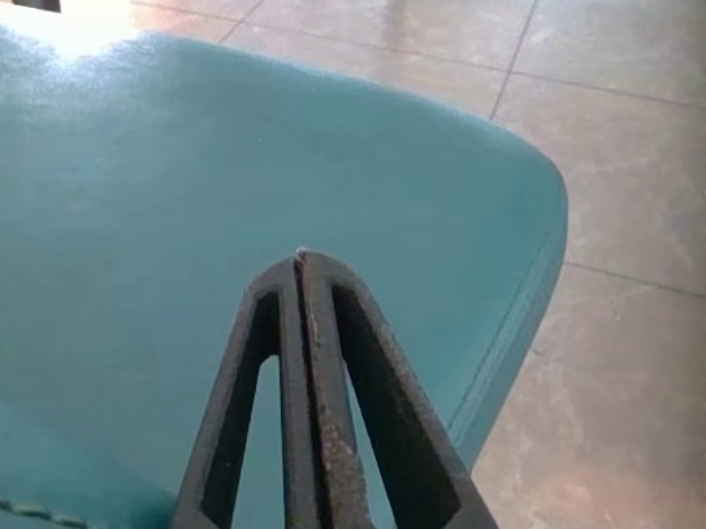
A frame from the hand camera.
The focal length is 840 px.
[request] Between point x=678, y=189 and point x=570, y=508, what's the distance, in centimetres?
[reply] It comes to 77.0cm.
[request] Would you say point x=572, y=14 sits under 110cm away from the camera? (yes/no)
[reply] No
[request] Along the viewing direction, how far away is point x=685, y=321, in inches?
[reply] Depth: 50.6in.
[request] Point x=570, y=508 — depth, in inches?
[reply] About 39.4in from the camera.
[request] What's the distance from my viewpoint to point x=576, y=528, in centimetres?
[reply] Roughly 97.7cm from the viewpoint.
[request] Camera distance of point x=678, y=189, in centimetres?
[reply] It's roughly 156.7cm from the lens.
